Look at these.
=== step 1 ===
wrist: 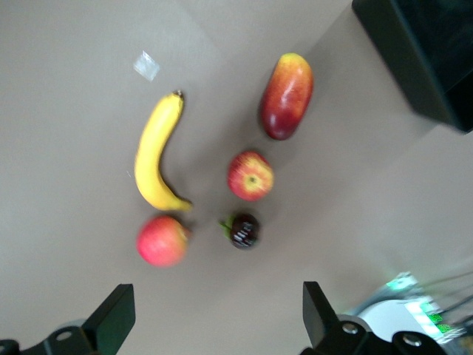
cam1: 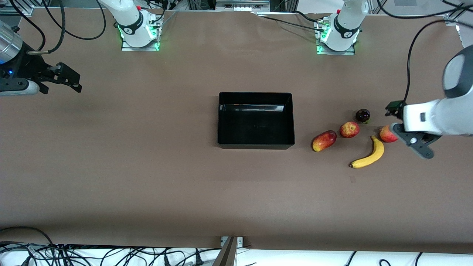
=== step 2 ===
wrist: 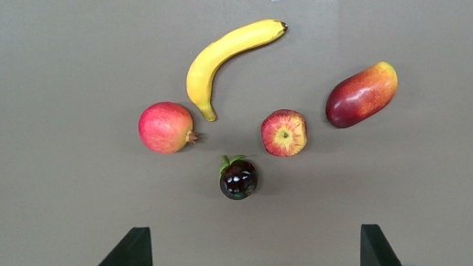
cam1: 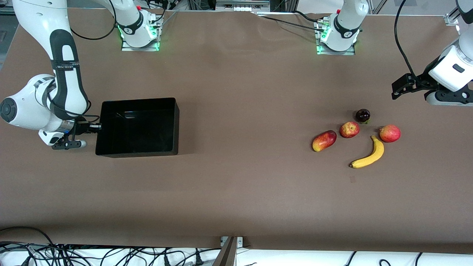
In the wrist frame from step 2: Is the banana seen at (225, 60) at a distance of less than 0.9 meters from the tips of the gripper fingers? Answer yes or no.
yes
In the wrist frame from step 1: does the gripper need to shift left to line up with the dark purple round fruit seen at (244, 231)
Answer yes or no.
no
